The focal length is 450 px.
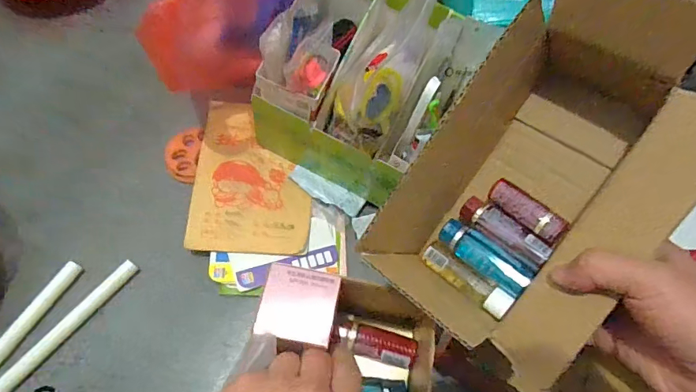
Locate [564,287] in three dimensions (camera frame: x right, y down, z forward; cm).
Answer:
(12.3, 5.2, 25.7)

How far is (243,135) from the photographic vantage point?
0.534m

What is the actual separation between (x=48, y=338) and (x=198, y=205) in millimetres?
192

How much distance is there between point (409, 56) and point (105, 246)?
38.1cm

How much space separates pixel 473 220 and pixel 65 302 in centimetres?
41.4

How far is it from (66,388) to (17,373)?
1.89 inches

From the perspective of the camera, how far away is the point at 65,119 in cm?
54.6

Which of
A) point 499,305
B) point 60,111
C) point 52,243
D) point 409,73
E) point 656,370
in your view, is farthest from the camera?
point 60,111

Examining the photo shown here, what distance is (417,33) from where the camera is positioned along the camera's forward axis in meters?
0.430

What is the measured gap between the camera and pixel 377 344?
0.319 metres

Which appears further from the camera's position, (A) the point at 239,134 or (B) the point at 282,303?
(A) the point at 239,134

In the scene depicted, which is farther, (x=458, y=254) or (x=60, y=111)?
(x=60, y=111)

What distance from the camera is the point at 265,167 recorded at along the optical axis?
516 millimetres

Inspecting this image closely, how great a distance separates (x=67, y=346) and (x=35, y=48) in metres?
0.380

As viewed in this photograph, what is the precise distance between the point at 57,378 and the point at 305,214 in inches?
11.27

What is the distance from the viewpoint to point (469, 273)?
1.143ft

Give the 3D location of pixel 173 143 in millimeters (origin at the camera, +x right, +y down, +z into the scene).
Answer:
(-210, -63, 542)

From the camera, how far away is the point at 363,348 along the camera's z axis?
0.317m

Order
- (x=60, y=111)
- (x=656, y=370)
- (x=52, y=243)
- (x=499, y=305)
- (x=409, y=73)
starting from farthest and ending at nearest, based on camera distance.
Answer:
(x=60, y=111)
(x=52, y=243)
(x=409, y=73)
(x=499, y=305)
(x=656, y=370)

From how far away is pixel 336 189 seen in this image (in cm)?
51.3

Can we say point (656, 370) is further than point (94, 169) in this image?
No

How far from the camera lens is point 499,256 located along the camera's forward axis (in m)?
0.333

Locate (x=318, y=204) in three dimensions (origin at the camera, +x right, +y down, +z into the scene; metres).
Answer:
(-0.033, 0.009, 0.505)
